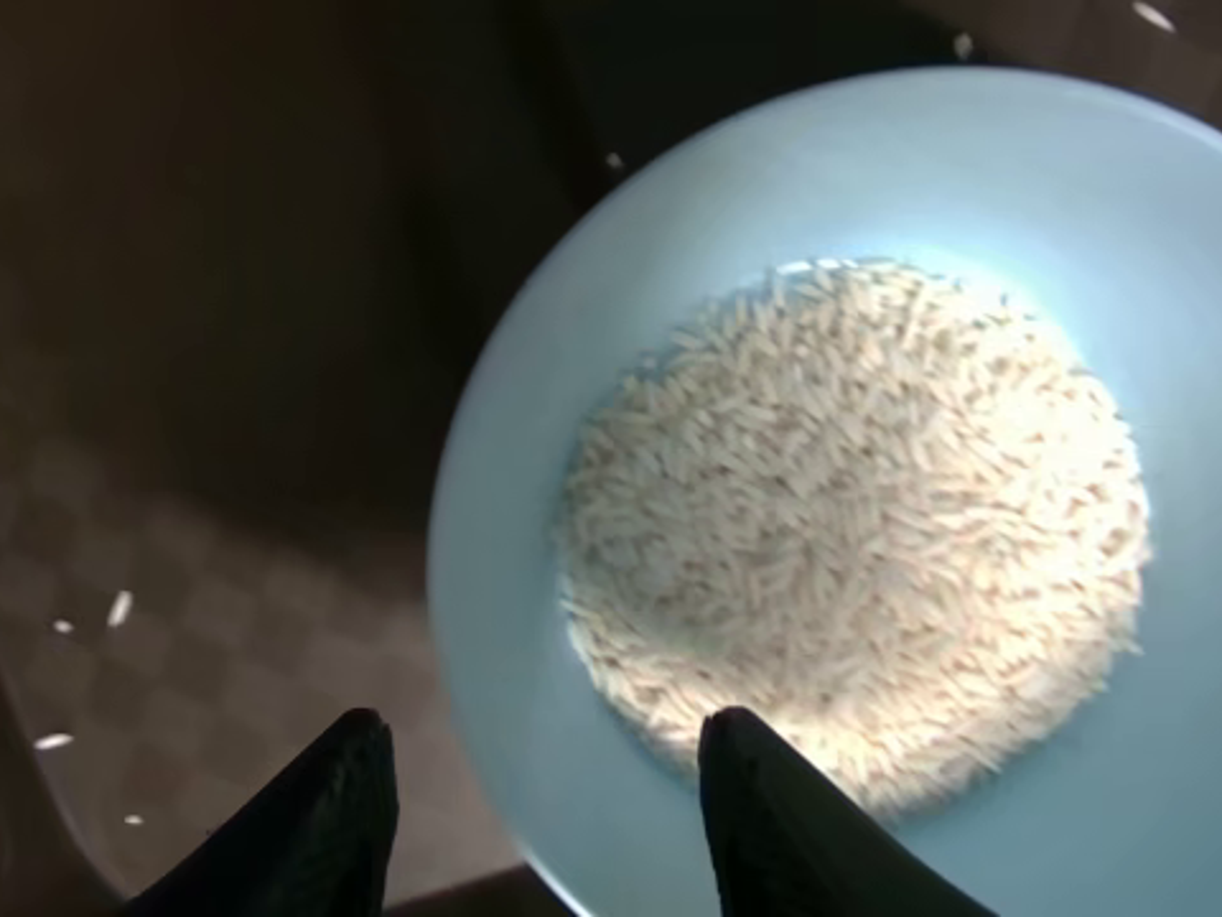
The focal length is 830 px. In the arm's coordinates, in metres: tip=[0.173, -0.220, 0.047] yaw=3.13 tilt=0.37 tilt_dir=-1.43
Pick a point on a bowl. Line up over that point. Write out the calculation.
Bowl: at (1111, 813)
Where the gripper would land: (547, 641)
Gap right in the picture ≈ 0.086 m
Gap up in the picture ≈ -0.022 m
Picture right, in the arm's axes = (cos(yaw), sin(yaw)) = (cos(3.13), sin(3.13)) = (-1.000, 0.012)
Picture up, in the arm's axes = (-sin(yaw), cos(yaw)) = (-0.012, -1.000)
Move = gap right · picture right + gap up · picture up = 0.086 · (-1.000, 0.012) + (-0.022) · (-0.012, -1.000) = (-0.086, 0.023) m
New position = tip + move = (0.173, -0.220) + (-0.086, 0.023) = (0.087, -0.197) m
Length of the move = √((-0.086)² + 0.023²) = 0.089 m
Lined up before moving (within 0.02 m)? 0.089 ≥ 0.02, so no
